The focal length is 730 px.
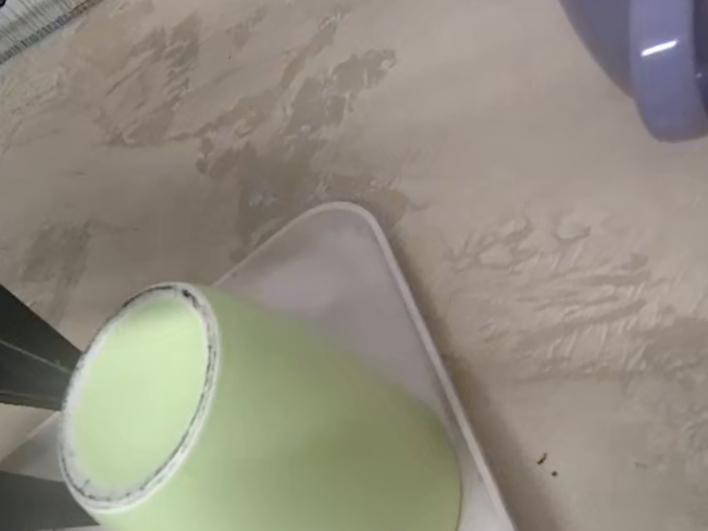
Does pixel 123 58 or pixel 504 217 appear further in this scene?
pixel 123 58

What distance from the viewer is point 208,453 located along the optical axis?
16.2cm

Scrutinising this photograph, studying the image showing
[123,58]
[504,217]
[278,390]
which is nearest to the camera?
[278,390]

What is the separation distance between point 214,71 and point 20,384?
0.877ft

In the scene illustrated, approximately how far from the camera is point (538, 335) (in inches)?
9.77

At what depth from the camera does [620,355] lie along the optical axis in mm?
231

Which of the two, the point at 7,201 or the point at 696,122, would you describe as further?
the point at 7,201

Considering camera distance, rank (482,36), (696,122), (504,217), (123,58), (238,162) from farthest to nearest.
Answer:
(123,58) → (238,162) → (482,36) → (504,217) → (696,122)

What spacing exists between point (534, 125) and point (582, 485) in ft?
0.435

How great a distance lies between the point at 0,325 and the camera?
0.202 metres

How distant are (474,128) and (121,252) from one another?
0.711ft

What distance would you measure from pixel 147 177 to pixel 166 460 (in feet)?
0.994

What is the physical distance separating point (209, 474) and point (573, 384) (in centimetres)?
12.4

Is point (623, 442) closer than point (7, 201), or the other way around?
point (623, 442)

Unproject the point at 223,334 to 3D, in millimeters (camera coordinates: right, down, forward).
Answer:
(-32, 16, 174)

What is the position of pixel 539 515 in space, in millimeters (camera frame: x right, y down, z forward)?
(55, 71, 220)

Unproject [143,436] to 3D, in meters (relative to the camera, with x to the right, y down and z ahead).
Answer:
(-0.054, 0.041, 0.178)

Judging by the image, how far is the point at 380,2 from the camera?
38.7 cm

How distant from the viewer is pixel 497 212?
282 millimetres

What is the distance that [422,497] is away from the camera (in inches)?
8.35

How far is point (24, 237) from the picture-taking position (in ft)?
1.631

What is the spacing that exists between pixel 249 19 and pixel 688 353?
1.080 ft

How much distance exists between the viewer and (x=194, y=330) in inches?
7.11
